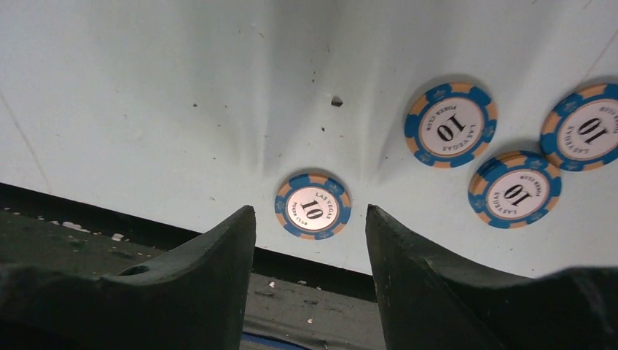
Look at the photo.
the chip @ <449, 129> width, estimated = 4.0 centimeters.
